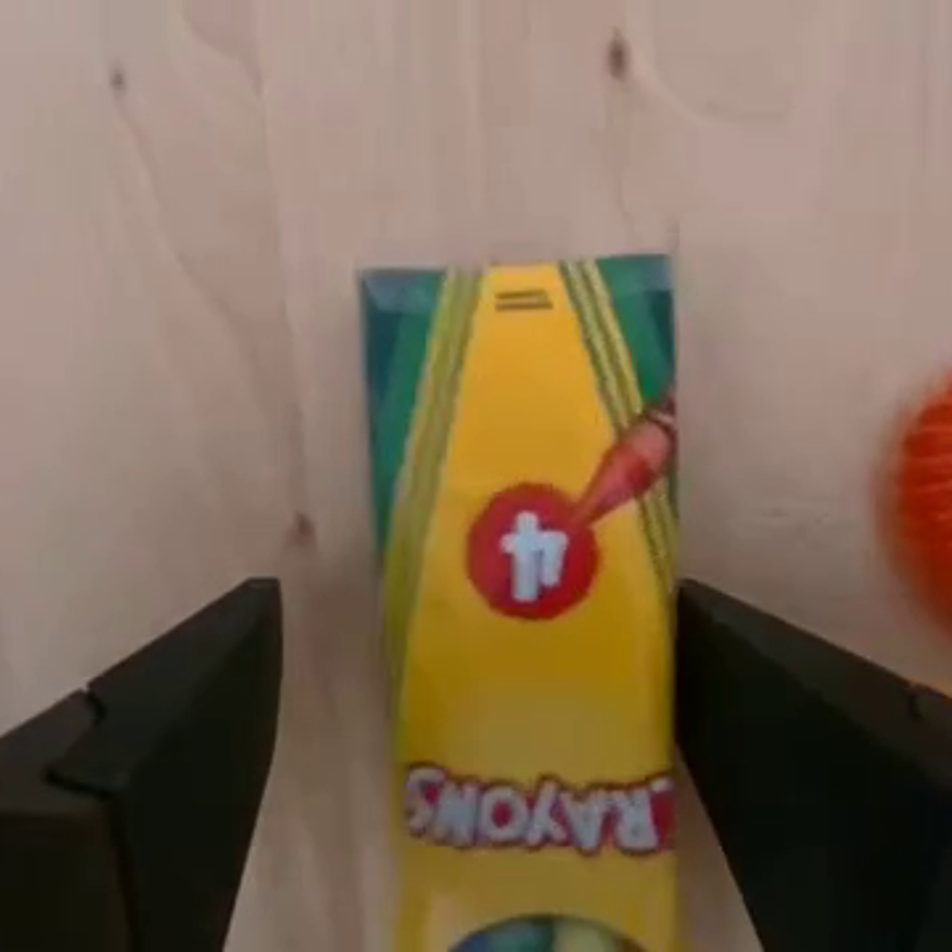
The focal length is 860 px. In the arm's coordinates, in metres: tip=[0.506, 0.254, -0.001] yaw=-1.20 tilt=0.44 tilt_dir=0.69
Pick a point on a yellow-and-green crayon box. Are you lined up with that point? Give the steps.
Yellow-and-green crayon box: pixel (524, 585)
Where the gripper would land: (482, 621)
Offset right in the picture ≈ 0.005 m
Offset up in the picture ≈ 0.005 m
Picture right, in the arm's axes = (cos(yaw), sin(yaw)) = (cos(-1.20), sin(-1.20)) = (0.362, -0.932)
Picture up, in the arm's axes = (-sin(yaw), cos(yaw)) = (0.932, 0.362)
Move = offset right · picture right + offset up · picture up = 0.005 · (0.362, -0.932) + 0.005 · (0.932, 0.362) = (0.006, -0.003) m
Goal = tip + move = (0.506, 0.254) + (0.006, -0.003) = (0.512, 0.251) m
Distance to move = √(0.006² + (-0.003)²) = 0.007 m
Lined up (within 0.02 m)? 0.007 < 0.02, so yes
